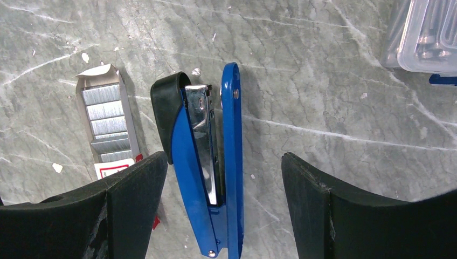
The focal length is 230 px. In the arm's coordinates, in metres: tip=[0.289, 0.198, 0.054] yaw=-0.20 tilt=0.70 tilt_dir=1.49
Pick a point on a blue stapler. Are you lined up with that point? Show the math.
Blue stapler: pixel (210, 183)
Spot straight below the gripper: (226, 152)
Gap right in the picture ≈ -0.014 m
Gap up in the picture ≈ -0.027 m
Picture right, in the arm's axes = (cos(yaw), sin(yaw)) = (cos(-0.20), sin(-0.20)) = (0.980, -0.199)
Picture up, in the arm's axes = (-sin(yaw), cos(yaw)) = (0.199, 0.980)
Move = gap right × picture right + gap up × picture up = -0.014 × (0.980, -0.199) + (-0.027) × (0.199, 0.980) = (-0.019, -0.024) m
Goal = tip + move = (0.289, 0.198) + (-0.019, -0.024) = (0.270, 0.174) m
Distance to move = √((-0.019)² + (-0.024)²) = 0.031 m
Lined up (within 0.02 m)? 0.031 ≥ 0.02, so no
